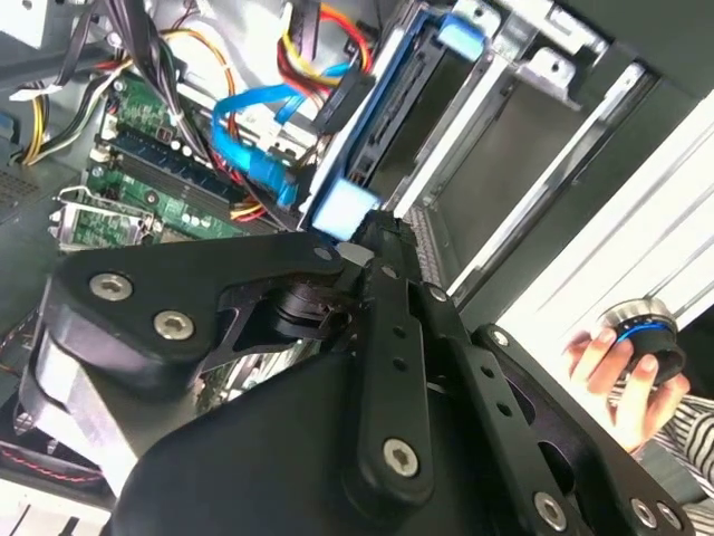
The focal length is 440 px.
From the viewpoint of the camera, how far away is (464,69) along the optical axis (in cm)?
17.1

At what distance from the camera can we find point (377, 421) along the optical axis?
0.066 meters

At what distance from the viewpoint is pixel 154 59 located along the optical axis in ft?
0.758

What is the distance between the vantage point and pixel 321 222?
0.203 metres

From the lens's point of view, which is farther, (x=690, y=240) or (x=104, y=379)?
(x=690, y=240)

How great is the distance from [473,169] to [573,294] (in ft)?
0.593

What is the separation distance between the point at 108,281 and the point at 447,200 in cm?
28.7

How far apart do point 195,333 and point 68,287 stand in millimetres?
20

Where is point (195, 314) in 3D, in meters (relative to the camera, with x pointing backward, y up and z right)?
(-0.074, -0.008, -0.027)

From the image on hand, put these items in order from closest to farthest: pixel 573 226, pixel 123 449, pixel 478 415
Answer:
1. pixel 123 449
2. pixel 478 415
3. pixel 573 226

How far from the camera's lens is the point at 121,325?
6.5 centimetres

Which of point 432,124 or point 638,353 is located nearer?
point 432,124

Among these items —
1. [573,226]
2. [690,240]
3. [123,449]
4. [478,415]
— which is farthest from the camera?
[690,240]

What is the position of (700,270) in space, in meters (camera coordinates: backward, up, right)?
(-0.391, -0.004, 0.309)

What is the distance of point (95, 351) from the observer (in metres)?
0.065

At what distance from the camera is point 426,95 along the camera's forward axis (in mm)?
177

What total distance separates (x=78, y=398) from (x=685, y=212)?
44.0cm

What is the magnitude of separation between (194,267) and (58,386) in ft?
0.096

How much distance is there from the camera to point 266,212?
0.286 m

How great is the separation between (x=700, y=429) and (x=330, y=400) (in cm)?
80.1

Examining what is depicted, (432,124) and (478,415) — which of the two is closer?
(478,415)

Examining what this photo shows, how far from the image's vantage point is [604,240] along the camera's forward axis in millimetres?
380

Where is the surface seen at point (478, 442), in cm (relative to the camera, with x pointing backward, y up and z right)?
(-7.9, -3.2, 2.2)
